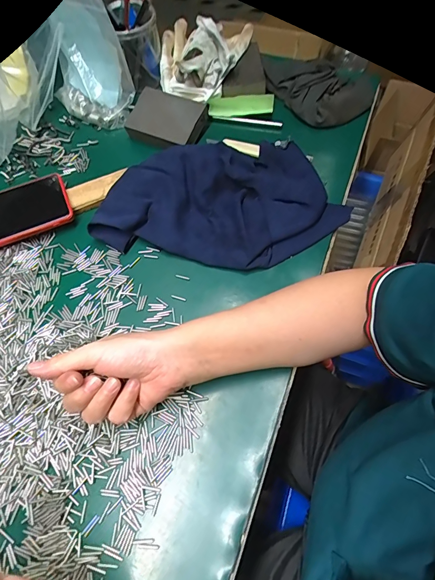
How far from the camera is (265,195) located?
419 millimetres

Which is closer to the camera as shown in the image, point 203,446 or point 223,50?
point 203,446

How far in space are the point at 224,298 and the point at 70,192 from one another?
24.6 cm

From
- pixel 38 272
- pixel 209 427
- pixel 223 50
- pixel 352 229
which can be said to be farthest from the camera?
pixel 352 229

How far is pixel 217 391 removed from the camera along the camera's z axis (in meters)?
0.348

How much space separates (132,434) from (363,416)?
0.329 meters

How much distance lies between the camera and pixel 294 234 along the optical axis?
411 millimetres

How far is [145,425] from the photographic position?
1.100 ft

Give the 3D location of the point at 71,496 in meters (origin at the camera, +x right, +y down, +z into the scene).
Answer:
(-0.130, 0.184, 0.311)

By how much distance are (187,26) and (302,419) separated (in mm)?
617

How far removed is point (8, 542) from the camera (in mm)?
299

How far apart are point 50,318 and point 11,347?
47 millimetres

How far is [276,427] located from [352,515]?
102 millimetres

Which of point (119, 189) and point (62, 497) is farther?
point (119, 189)

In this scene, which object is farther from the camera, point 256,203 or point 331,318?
point 256,203

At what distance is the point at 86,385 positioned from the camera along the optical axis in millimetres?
286

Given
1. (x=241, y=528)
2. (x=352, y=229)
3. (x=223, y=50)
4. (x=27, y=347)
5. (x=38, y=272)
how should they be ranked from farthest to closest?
(x=352, y=229)
(x=223, y=50)
(x=38, y=272)
(x=27, y=347)
(x=241, y=528)

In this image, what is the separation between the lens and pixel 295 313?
1.037 feet

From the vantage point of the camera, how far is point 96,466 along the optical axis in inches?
12.64

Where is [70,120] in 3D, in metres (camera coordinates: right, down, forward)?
(-0.221, -0.255, 0.524)

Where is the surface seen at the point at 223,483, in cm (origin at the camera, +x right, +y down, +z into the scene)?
(0.5, 17.4, 31.2)

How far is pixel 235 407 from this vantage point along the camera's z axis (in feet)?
1.117

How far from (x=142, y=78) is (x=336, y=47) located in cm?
126.2
